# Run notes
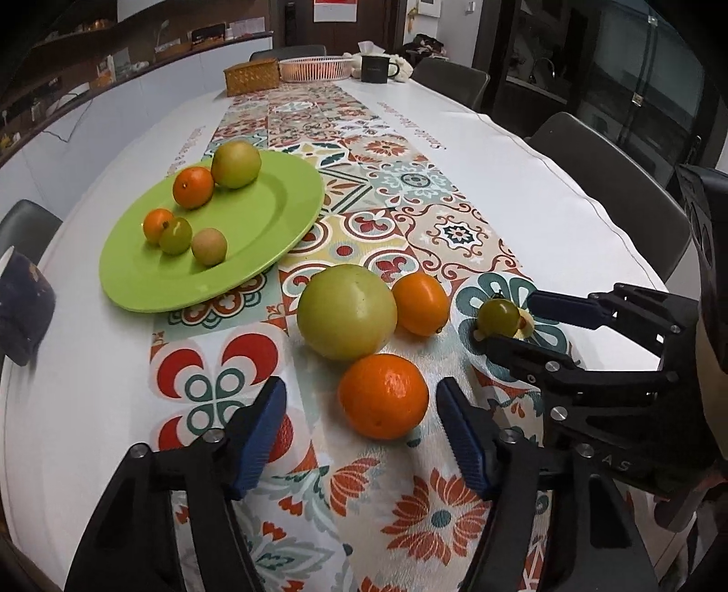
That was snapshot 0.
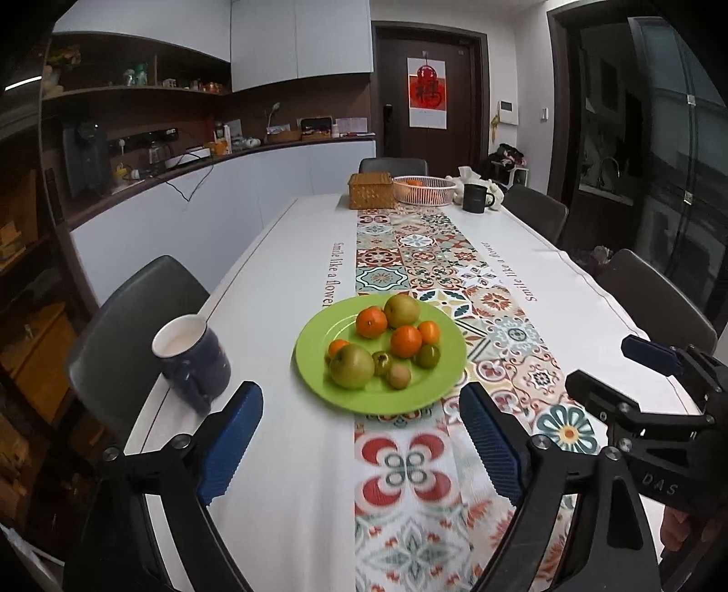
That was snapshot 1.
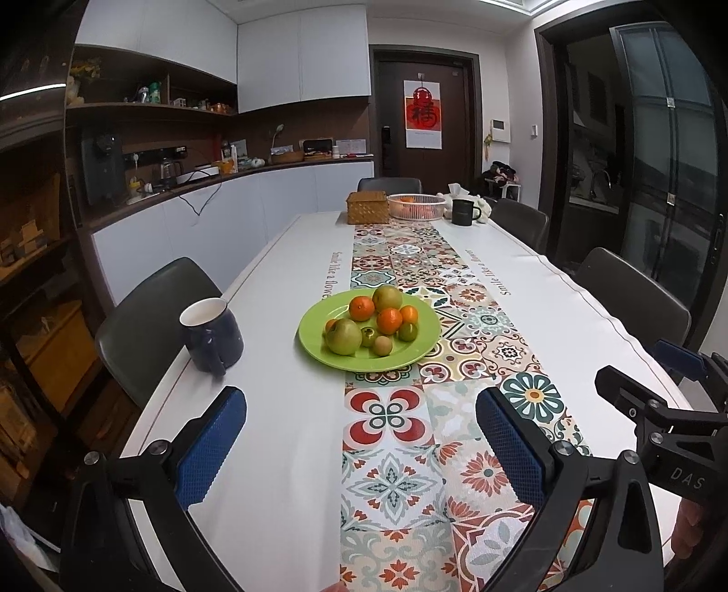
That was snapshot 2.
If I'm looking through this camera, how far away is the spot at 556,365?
342 millimeters
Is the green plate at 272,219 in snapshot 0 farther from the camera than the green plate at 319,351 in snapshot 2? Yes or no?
no
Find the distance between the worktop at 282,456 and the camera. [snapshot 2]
260 millimeters
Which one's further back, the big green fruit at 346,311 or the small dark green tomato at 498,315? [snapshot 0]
the small dark green tomato
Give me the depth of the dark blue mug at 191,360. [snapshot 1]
262 millimeters
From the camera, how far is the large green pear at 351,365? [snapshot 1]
287 millimeters
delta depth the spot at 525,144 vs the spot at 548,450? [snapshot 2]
1610 millimeters
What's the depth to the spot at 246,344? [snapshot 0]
155 millimeters
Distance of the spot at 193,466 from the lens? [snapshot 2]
63 millimeters
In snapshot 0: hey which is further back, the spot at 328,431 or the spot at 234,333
the spot at 234,333
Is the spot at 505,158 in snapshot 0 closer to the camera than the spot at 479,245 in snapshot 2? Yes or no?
yes
